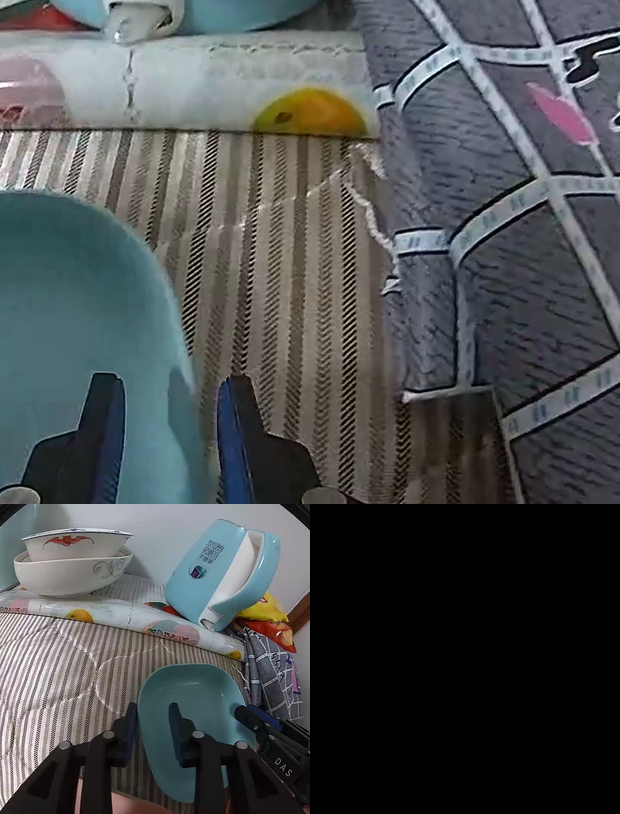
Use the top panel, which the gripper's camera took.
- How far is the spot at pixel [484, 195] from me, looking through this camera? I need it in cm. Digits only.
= 13
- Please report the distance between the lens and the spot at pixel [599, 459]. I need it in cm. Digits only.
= 10
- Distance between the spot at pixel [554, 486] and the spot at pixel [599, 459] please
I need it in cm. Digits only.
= 1
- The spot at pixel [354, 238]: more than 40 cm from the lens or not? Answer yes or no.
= No.
